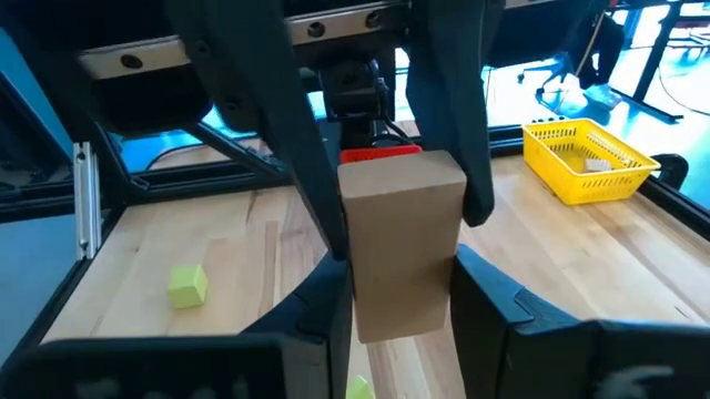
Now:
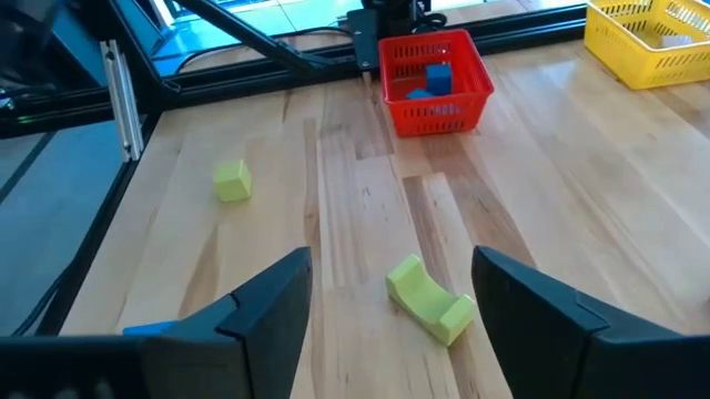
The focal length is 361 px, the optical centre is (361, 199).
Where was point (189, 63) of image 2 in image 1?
[162, 158]
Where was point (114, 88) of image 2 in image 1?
[80, 187]
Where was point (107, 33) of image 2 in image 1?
[82, 135]
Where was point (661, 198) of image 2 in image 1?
[595, 313]
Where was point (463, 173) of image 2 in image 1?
hidden
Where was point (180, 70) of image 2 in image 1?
[151, 165]
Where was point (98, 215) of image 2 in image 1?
[35, 321]
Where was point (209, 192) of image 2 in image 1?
[161, 296]
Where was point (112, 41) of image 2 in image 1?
[86, 143]
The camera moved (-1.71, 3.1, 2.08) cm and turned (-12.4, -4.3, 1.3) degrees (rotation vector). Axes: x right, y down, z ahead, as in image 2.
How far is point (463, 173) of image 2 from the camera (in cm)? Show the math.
Match in image 1: hidden, so can't triangulate
Depth by eye ≈ 37.1 cm
